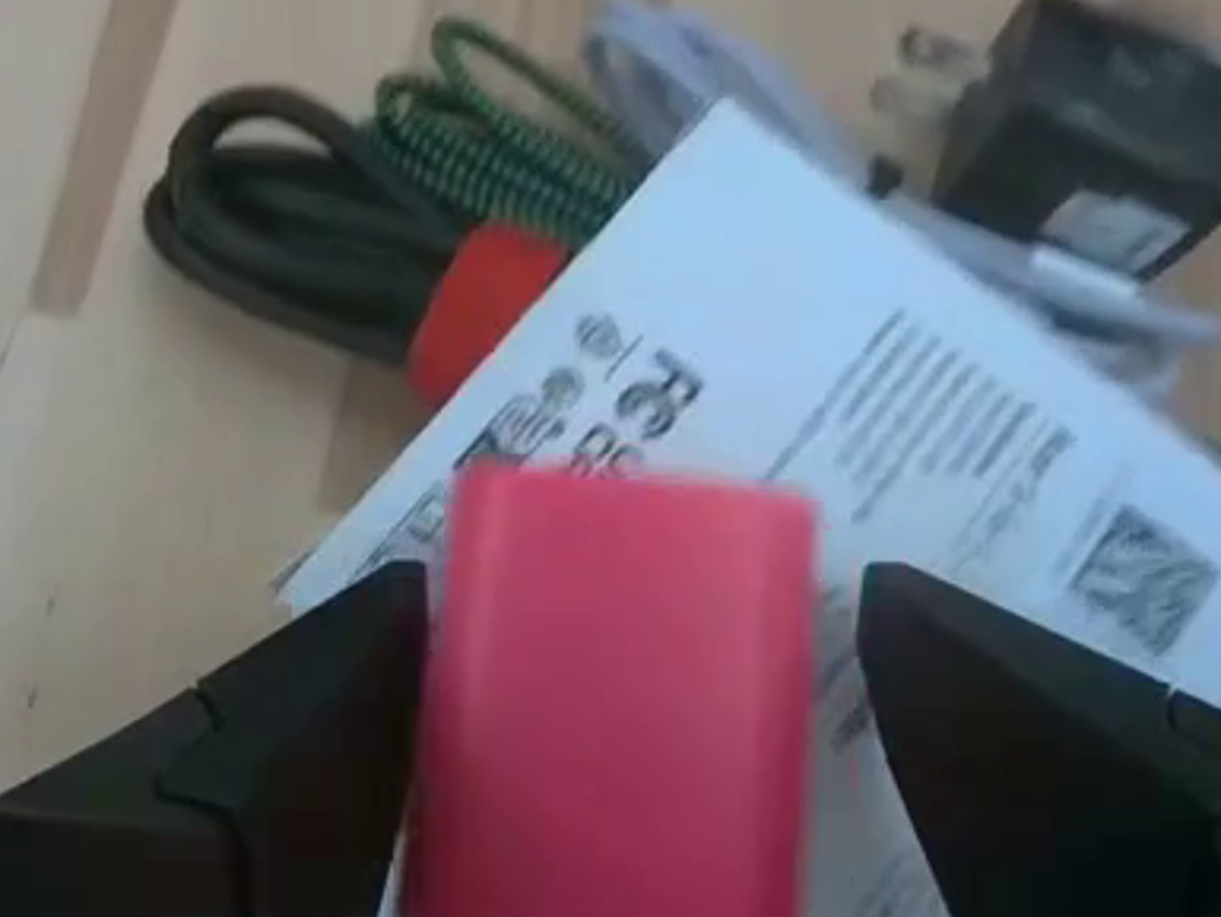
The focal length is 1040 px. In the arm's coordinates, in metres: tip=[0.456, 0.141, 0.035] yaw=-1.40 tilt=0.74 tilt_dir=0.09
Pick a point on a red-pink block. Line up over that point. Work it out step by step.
Red-pink block: pixel (610, 686)
Going straight down, the gripper lands at: (650, 597)
Offset right in the picture: about -0.007 m
Offset up in the picture: about -0.012 m
Picture right, in the arm's axes = (cos(yaw), sin(yaw)) = (cos(-1.40), sin(-1.40)) = (0.170, -0.985)
Picture up, in the arm's axes = (-sin(yaw), cos(yaw)) = (0.985, 0.170)
Move = offset right * picture right + offset up * picture up = -0.007 * (0.170, -0.985) + (-0.012) * (0.985, 0.170) = (-0.013, 0.005) m
New position = tip + move = (0.456, 0.141) + (-0.013, 0.005) = (0.443, 0.146) m
Length of the move = sqrt((-0.013)^2 + 0.005^2) = 0.014 m
Already lined up (within 0.02 m)? 0.014 < 0.02, so yes
